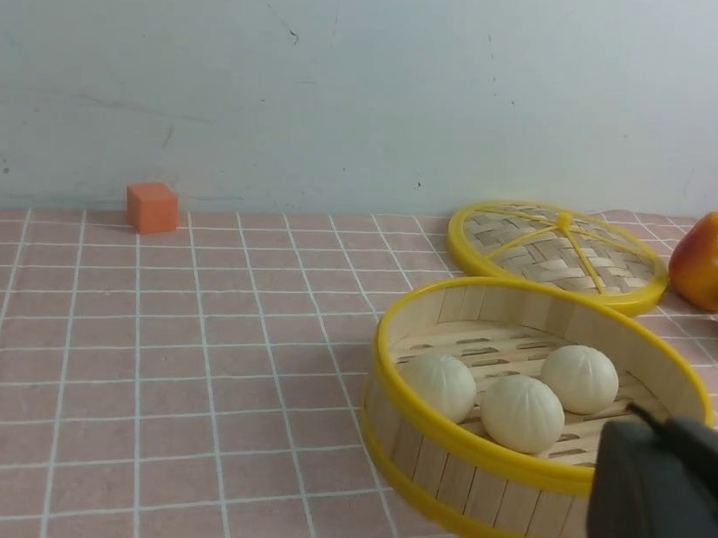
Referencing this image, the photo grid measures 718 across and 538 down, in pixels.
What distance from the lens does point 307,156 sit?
2.583 ft

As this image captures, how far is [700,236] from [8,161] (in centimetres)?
64.1

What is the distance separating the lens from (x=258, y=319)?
0.643 m

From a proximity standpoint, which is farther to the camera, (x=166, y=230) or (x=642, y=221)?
(x=642, y=221)

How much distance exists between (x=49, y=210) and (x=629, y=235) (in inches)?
23.34

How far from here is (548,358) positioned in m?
0.549

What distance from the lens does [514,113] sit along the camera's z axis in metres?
0.827

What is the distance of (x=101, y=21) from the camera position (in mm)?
668

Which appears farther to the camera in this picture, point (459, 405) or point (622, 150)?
point (622, 150)

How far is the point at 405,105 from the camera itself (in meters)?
0.786

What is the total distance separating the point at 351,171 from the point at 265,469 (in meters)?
0.397

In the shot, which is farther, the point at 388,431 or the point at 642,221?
the point at 642,221

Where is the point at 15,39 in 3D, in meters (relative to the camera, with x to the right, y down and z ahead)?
(-0.287, -0.192, 0.658)

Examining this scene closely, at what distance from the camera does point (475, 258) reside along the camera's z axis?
0.746 metres

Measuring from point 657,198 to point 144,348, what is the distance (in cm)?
64.9

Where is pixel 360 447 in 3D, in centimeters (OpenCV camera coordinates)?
(0.1, 12.0, 52.2)

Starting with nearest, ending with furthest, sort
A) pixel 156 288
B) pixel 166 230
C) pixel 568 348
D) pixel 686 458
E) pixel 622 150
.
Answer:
pixel 686 458 < pixel 568 348 < pixel 156 288 < pixel 166 230 < pixel 622 150

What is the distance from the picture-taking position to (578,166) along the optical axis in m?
0.886

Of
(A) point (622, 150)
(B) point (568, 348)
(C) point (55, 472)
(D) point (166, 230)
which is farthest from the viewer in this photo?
(A) point (622, 150)

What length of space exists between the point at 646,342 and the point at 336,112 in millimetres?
373

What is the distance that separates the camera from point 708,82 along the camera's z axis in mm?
874

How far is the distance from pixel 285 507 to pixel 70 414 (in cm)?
15.5

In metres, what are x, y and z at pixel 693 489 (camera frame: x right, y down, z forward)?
(0.041, 0.027, 0.096)
